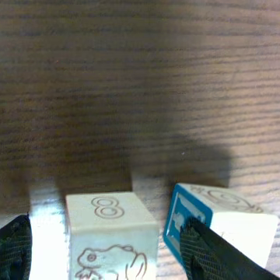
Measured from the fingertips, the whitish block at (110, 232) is two centimetres away.
